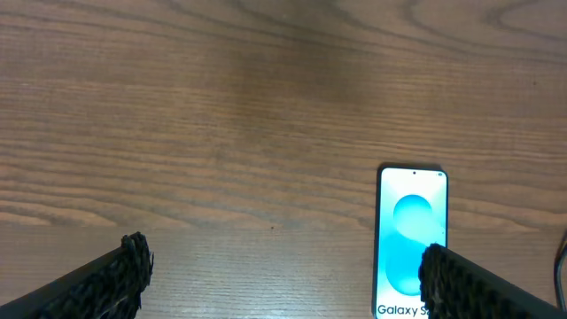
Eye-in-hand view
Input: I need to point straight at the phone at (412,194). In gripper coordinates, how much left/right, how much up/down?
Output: Right 132mm, down 92mm.
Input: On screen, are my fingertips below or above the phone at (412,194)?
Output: Below.
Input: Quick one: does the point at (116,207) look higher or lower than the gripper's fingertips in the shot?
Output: Higher.
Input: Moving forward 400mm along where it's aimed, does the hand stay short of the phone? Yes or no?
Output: No.
